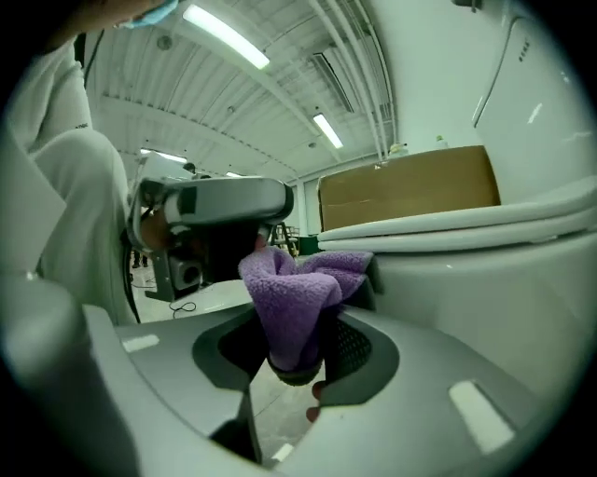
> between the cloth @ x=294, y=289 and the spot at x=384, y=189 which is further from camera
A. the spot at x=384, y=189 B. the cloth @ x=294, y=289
A. the spot at x=384, y=189
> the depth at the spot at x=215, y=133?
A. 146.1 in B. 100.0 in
B. 100.0 in
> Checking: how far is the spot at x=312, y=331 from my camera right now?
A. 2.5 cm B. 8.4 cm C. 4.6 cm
B. 8.4 cm
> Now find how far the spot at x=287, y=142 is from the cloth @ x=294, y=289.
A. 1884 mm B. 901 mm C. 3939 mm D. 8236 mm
C. 3939 mm
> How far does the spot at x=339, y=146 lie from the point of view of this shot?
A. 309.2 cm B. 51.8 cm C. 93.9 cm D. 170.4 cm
A. 309.2 cm
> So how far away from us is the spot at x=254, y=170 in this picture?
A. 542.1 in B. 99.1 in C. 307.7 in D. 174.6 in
D. 174.6 in
